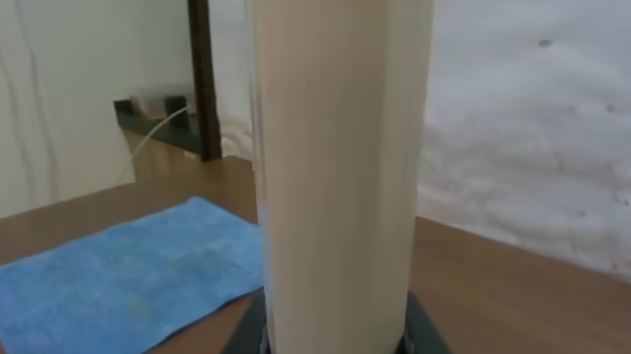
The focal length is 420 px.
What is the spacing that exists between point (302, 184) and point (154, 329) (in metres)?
0.416

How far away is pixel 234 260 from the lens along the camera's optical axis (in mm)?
528

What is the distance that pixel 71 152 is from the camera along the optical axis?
4.811 ft

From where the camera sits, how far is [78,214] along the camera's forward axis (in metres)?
0.704

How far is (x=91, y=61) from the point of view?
4.760 feet

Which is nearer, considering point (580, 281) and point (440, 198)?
point (580, 281)

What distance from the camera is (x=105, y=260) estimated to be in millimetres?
552

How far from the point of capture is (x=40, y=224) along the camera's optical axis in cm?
67.5

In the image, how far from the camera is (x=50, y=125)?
4.619 ft

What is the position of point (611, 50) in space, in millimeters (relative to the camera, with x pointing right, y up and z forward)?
(290, 124, 395)

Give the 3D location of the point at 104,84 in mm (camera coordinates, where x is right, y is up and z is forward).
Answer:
(-741, 325, 1495)

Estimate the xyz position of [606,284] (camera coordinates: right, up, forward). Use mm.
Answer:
(306, -113, 427)

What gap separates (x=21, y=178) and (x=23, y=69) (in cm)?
34.5

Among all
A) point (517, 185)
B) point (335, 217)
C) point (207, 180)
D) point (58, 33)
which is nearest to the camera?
point (335, 217)

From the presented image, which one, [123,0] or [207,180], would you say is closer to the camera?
[207,180]

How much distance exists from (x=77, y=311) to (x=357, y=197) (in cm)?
49.0

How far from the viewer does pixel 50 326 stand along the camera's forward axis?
433 mm

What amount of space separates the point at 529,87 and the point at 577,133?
0.072m

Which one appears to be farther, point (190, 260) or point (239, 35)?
point (239, 35)

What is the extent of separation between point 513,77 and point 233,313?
404 millimetres

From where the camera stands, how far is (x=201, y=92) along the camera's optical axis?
951 millimetres

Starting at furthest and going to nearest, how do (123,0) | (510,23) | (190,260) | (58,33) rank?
1. (123,0)
2. (58,33)
3. (190,260)
4. (510,23)

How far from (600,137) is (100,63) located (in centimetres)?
152.0
